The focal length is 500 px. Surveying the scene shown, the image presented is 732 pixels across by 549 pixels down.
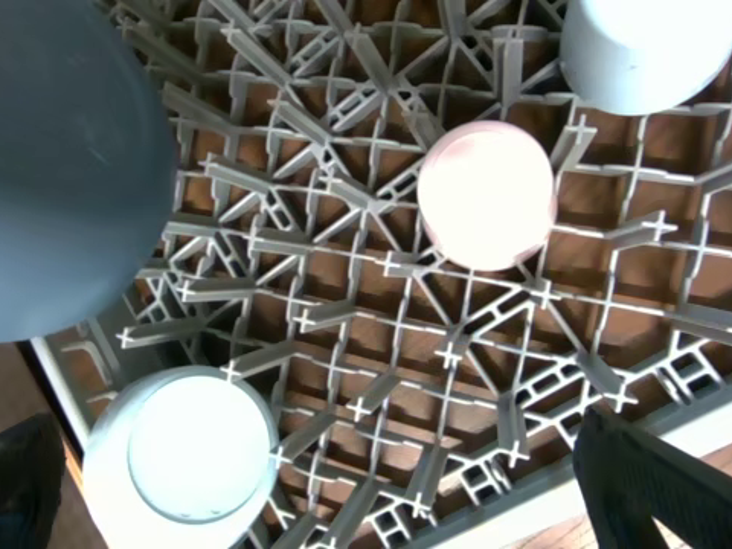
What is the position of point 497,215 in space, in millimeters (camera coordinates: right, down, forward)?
(58, -26, 224)

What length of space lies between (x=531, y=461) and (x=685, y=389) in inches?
3.71

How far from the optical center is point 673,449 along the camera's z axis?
8.4cm

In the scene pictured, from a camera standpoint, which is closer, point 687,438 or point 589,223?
point 687,438

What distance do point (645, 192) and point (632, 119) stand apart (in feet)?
0.14

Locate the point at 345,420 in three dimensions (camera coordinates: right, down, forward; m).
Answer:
(-0.015, 0.099, 0.337)

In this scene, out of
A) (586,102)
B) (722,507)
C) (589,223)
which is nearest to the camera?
(722,507)

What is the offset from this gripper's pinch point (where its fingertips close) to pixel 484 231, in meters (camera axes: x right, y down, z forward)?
(0.061, -0.054, 0.134)

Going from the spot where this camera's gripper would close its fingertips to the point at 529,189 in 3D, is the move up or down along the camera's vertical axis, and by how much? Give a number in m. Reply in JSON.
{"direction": "up", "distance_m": 0.071}

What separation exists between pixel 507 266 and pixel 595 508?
0.20 metres

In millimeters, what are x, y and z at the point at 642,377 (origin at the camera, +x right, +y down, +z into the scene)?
(157, 59, 296)

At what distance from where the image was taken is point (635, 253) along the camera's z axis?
0.30 metres

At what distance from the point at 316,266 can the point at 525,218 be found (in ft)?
0.55

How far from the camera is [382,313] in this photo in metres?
0.34

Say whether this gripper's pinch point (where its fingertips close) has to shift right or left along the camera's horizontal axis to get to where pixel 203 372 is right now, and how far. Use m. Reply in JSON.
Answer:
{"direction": "left", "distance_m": 0.090}

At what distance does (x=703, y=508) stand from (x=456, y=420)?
26.4 cm

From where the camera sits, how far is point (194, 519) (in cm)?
25.6

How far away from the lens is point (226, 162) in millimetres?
287

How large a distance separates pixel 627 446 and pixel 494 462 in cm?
24.4

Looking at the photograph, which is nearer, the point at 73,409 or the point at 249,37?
the point at 73,409

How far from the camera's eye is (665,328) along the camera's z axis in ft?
0.97

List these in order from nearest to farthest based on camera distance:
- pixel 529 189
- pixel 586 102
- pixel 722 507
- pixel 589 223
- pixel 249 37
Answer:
pixel 722 507 → pixel 529 189 → pixel 586 102 → pixel 589 223 → pixel 249 37

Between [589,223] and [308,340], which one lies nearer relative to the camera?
[589,223]

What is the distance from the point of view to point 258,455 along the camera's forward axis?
0.28 meters

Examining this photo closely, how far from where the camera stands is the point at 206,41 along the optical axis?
14.25 inches

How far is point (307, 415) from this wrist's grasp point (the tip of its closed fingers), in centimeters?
26.9

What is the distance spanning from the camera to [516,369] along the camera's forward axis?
0.31 meters
